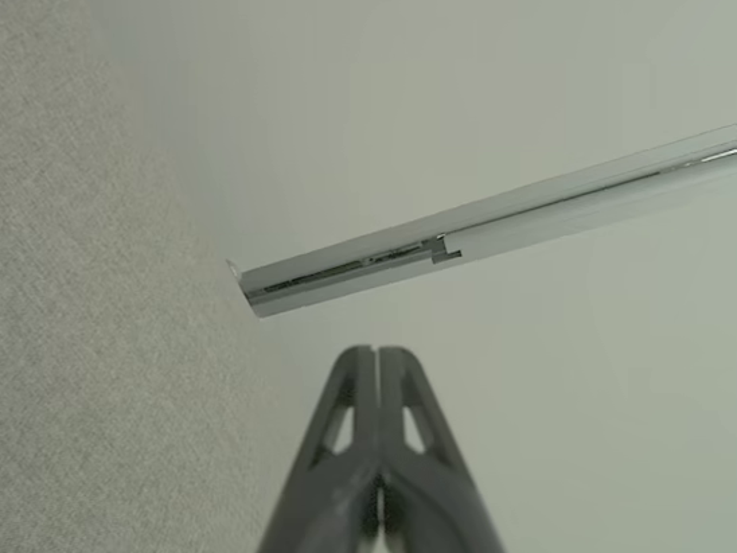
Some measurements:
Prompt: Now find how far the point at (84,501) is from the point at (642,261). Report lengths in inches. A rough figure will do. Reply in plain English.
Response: approx 28 inches

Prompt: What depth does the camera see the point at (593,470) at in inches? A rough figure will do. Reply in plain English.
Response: 36 inches or so.

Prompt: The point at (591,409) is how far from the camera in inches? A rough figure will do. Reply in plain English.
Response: Roughly 34 inches from the viewpoint.

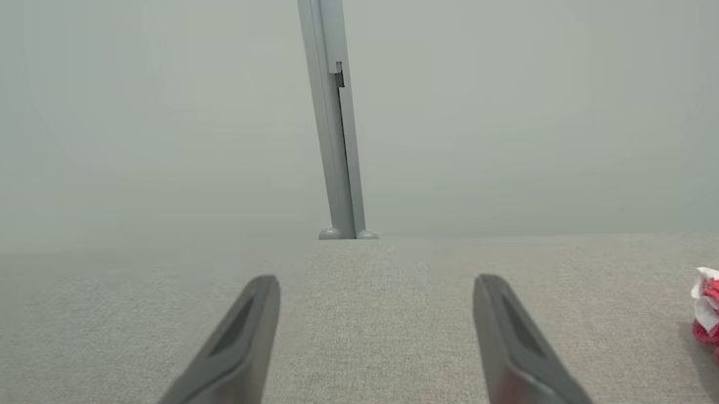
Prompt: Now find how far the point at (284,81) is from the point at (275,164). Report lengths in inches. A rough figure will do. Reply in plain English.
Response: approx 5 inches

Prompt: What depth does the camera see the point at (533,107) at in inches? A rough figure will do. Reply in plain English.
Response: 27 inches or so.

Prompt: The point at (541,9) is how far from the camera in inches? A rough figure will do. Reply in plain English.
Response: Roughly 25 inches from the viewpoint.

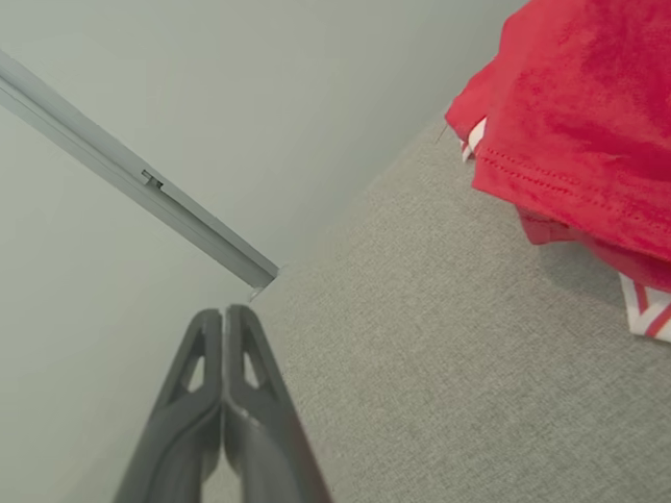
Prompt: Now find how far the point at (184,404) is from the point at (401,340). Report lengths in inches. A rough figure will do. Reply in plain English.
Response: approx 9 inches

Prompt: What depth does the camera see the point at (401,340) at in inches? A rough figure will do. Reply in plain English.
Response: 12 inches or so.

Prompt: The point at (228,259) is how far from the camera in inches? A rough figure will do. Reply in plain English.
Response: Roughly 32 inches from the viewpoint.

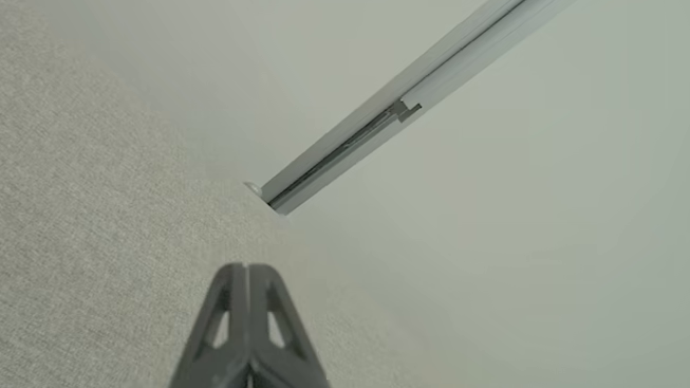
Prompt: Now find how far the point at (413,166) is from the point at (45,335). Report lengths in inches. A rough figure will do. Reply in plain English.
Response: approx 27 inches

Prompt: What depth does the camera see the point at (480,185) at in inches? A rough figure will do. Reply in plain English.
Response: 33 inches or so.

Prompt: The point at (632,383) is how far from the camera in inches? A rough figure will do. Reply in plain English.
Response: Roughly 42 inches from the viewpoint.

